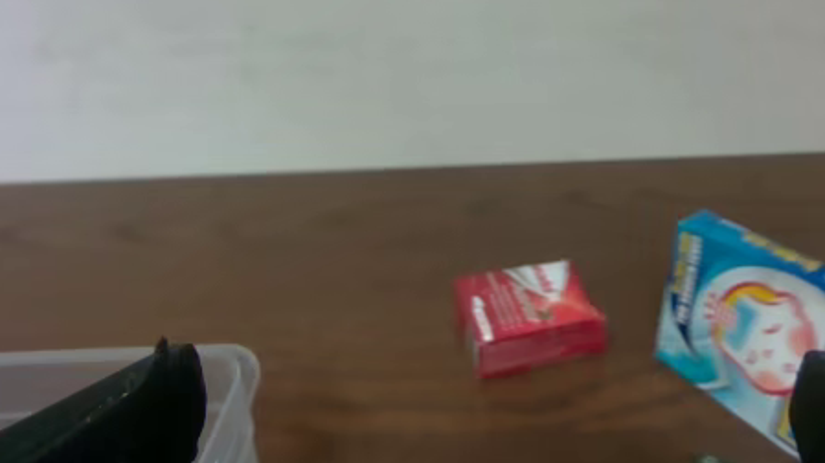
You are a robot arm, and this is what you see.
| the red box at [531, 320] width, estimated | 81 millimetres |
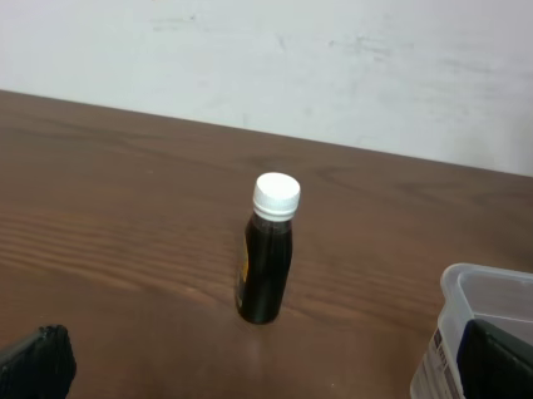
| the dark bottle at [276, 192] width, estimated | 32 millimetres |
